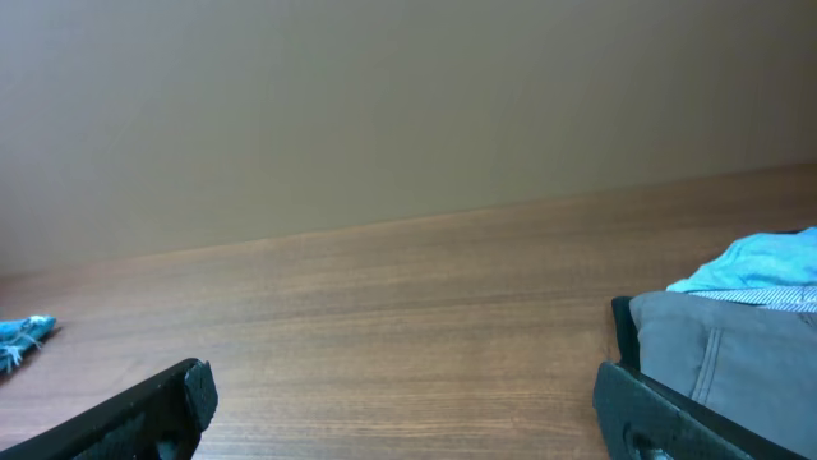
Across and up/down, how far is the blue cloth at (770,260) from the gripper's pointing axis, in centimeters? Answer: 30.8 cm to the right, then 9.7 cm down.
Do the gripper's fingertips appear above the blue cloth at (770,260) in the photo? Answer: No.
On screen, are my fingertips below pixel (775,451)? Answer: No.
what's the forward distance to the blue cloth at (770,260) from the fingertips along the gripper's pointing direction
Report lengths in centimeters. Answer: 23.5 cm.
